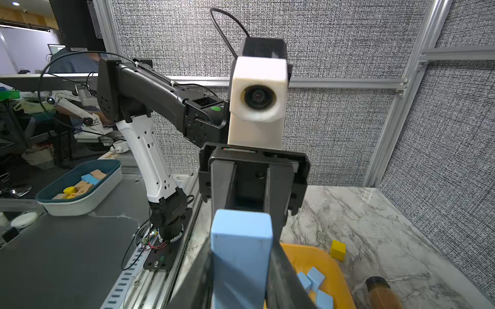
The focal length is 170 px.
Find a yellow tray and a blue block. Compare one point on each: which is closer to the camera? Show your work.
Yellow tray: pixel (306, 256), depth ≈ 42.9 cm
Blue block: pixel (241, 234), depth ≈ 7.9 cm
Depths: 7.9 < 42.9
Closer to the camera: blue block
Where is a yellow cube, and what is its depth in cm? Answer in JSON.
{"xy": [337, 249], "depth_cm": 47.0}
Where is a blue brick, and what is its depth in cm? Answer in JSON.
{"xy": [323, 298], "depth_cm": 36.4}
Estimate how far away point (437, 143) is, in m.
0.559
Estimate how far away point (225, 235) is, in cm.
7.9
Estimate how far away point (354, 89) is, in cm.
67.2
